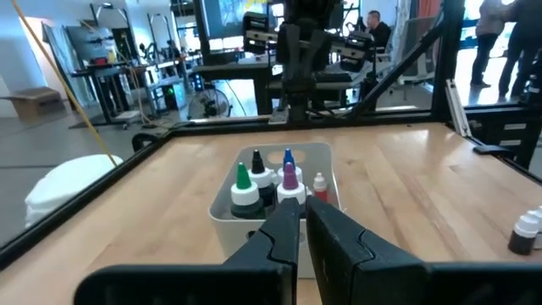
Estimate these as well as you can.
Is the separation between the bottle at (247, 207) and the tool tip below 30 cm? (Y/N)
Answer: Y
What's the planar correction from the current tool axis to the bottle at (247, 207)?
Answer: left: 3.6 cm, down: 8.6 cm
